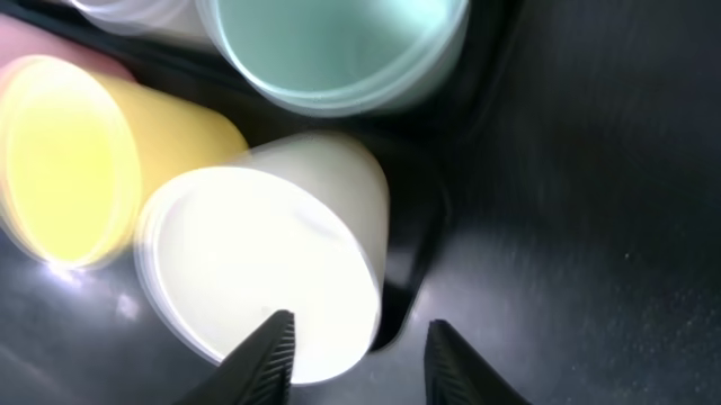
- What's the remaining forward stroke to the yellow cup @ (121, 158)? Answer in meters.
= 0.049
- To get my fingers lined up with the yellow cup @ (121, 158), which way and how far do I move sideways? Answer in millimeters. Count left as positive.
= +83
